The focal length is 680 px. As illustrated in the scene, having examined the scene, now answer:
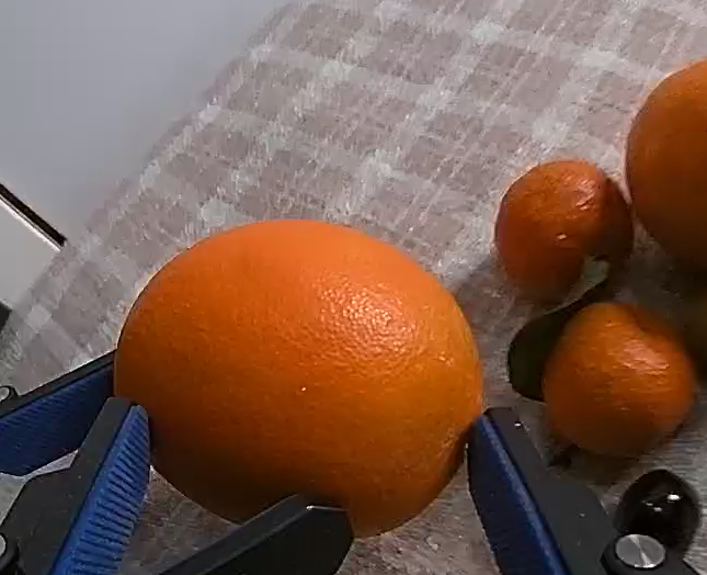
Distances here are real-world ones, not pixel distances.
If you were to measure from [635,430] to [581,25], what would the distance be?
0.164 meters

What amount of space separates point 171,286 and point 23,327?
0.186 m

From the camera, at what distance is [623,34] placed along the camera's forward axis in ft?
0.743

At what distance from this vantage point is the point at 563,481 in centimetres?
9.7

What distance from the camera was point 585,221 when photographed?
0.165 metres

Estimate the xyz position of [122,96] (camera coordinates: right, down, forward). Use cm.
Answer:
(-10.8, -9.0, 29.6)

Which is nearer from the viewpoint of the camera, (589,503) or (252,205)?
(589,503)

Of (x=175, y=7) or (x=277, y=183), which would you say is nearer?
(x=277, y=183)

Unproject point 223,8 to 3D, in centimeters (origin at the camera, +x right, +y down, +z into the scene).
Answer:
(-6.4, -14.0, 31.4)

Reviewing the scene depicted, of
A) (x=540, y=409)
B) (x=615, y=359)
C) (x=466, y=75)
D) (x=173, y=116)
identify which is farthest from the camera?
(x=173, y=116)

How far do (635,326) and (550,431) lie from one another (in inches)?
1.58

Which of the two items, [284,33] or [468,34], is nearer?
[468,34]

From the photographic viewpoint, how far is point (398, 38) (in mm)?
268

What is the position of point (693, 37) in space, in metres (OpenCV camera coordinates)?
(0.127, -0.089, 0.214)

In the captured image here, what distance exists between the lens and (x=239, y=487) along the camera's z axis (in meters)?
0.111

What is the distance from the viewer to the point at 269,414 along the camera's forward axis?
0.350 ft

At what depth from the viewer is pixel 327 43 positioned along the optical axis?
0.931 ft

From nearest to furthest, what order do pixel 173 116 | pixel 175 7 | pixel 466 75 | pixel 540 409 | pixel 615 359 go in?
1. pixel 615 359
2. pixel 540 409
3. pixel 466 75
4. pixel 175 7
5. pixel 173 116

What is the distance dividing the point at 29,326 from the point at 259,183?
0.393 feet

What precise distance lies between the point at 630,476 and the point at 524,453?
0.072 meters

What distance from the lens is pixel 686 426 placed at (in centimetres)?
15.7

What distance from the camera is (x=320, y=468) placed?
10.7 centimetres
